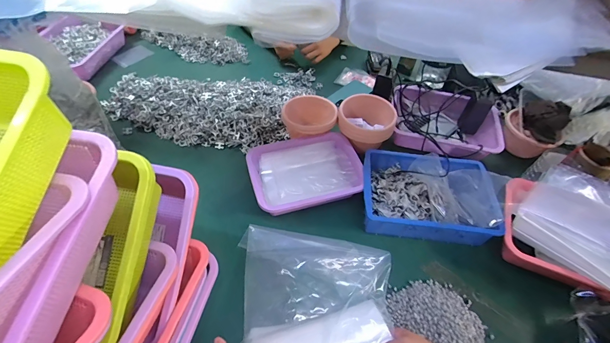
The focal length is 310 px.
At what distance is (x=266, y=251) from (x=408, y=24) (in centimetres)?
51.7

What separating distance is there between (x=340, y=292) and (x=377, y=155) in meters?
0.344

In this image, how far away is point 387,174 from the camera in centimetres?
78.6

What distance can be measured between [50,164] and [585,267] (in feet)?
2.808

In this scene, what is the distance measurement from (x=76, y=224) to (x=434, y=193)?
2.310 feet

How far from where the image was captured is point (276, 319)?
1.931 feet

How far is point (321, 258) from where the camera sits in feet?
2.176

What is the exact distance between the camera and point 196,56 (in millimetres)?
1104

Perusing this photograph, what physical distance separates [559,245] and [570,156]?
31.5cm

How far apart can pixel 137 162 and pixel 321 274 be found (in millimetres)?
430

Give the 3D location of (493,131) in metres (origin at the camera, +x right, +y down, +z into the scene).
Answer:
(0.553, -0.118, 0.903)

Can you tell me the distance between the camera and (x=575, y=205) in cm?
72.0

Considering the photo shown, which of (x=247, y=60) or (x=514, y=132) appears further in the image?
(x=247, y=60)

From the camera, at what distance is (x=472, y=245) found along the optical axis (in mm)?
706

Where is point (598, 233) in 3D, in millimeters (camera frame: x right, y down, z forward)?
(651, 139, 683)

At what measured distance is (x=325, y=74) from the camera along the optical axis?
43.58 inches

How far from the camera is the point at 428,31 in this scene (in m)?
0.350

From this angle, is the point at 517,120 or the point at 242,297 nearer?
the point at 242,297

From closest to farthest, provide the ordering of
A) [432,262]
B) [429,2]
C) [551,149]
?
[429,2]
[432,262]
[551,149]

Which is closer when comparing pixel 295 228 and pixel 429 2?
pixel 429 2

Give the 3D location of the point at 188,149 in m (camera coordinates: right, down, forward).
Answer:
(-0.321, -0.062, 0.849)

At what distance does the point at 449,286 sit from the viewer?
2.139 ft

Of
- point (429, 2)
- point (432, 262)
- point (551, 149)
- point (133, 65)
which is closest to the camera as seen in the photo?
point (429, 2)
